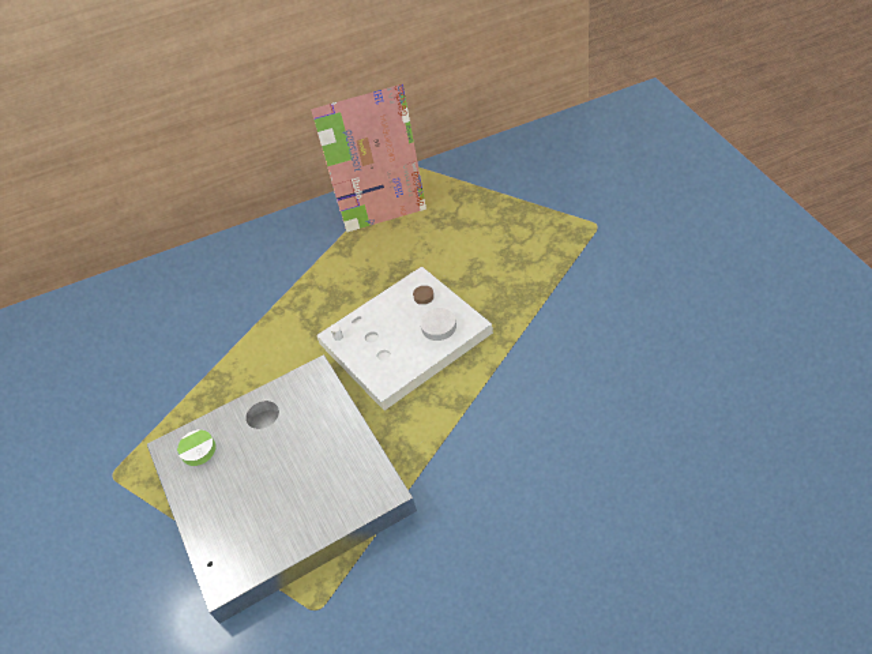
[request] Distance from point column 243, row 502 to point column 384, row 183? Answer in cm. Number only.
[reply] 42.8
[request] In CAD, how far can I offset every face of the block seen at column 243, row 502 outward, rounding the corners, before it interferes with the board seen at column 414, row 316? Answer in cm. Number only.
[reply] 1.2
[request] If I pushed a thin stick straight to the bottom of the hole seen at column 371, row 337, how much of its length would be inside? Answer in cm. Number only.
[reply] 0.5
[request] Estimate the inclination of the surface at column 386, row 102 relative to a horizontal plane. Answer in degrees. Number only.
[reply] 90
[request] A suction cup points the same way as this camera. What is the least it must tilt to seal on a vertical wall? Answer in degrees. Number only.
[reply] 49
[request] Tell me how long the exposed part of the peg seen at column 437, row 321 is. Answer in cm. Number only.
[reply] 1.0
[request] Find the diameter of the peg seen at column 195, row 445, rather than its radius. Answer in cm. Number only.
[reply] 3.6
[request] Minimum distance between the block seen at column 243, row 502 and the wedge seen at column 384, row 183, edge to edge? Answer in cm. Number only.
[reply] 22.0
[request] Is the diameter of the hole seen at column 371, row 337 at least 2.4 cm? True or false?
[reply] false
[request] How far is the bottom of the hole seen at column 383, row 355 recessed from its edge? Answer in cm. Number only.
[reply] 0.4
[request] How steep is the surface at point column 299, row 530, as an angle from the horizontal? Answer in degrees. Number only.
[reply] 0
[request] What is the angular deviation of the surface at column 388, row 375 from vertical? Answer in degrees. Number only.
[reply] 90
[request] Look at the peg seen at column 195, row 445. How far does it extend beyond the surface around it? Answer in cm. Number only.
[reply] 1.0
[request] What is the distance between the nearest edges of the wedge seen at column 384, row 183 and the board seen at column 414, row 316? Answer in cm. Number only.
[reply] 11.3
